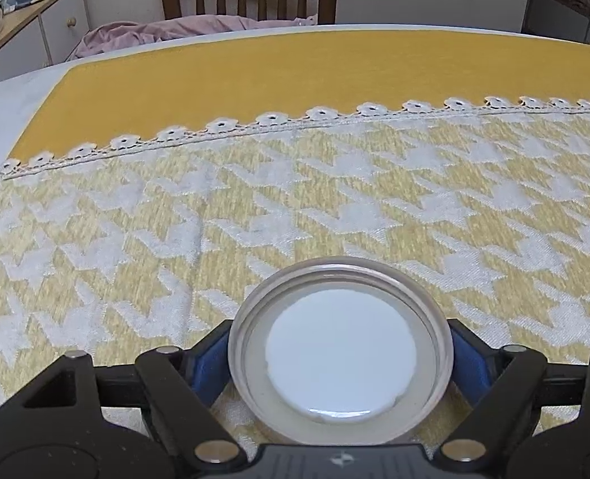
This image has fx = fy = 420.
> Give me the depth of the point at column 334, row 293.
The point at column 334, row 293 is at a depth of 14.6 cm.
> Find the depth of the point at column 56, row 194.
Seen from the camera, the point at column 56, row 194 lies at a depth of 24.2 cm.
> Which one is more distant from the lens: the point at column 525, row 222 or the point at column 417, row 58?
Between the point at column 525, row 222 and the point at column 417, row 58, the one lying at greater depth is the point at column 417, row 58.
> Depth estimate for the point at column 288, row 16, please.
Seen from the camera, the point at column 288, row 16 lies at a depth of 91.3 cm.
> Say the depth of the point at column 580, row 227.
The point at column 580, row 227 appears at a camera distance of 20.3 cm.
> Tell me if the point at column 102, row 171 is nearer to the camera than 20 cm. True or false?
False.
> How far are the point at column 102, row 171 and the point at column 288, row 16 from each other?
The actual distance between the point at column 102, row 171 and the point at column 288, row 16 is close to 82.7 cm.
